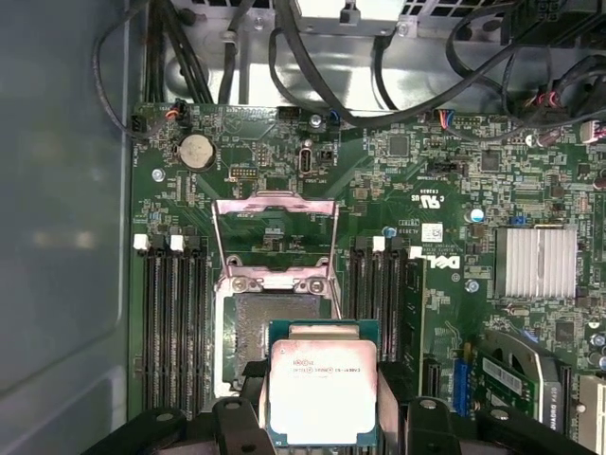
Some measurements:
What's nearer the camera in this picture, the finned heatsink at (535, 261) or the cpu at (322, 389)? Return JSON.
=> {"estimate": "cpu"}
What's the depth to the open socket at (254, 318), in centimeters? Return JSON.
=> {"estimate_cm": 22.9}
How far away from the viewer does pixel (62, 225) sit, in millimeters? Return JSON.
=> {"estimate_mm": 165}
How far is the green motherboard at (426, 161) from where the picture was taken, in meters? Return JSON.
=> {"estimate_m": 0.234}
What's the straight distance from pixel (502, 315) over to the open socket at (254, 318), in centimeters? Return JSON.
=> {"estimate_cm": 15.7}
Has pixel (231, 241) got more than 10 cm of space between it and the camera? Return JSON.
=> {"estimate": true}
